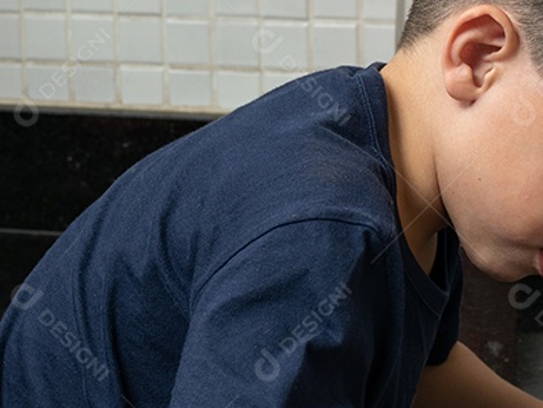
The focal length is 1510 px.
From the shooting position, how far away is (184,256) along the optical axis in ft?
2.77

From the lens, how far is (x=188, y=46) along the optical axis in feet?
5.54

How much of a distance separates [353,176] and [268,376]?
5.0 inches

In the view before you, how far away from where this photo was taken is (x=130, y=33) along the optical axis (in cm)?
170

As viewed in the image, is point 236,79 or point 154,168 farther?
point 236,79

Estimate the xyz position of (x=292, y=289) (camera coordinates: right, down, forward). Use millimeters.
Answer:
(10, 43, 757)

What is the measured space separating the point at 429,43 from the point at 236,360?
26 centimetres

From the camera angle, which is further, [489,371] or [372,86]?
[489,371]

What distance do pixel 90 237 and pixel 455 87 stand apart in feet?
0.79

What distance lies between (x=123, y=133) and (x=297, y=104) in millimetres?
852

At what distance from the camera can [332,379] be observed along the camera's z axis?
773mm

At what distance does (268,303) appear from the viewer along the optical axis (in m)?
0.76

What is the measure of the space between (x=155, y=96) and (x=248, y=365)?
3.24ft

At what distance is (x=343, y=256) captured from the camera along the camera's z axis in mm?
768

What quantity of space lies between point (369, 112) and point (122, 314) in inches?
7.3

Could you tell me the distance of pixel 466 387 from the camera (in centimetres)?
108

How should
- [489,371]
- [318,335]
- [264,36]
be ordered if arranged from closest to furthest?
[318,335]
[489,371]
[264,36]

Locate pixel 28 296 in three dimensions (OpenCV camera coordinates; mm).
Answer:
(-147, 56, 943)

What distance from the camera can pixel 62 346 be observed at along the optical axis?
3.00 ft

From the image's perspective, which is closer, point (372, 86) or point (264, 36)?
point (372, 86)

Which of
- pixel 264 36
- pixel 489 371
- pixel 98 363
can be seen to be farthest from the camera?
pixel 264 36

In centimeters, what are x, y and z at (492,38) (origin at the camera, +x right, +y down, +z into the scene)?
(13, -9, 86)

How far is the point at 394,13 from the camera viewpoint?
1630 mm
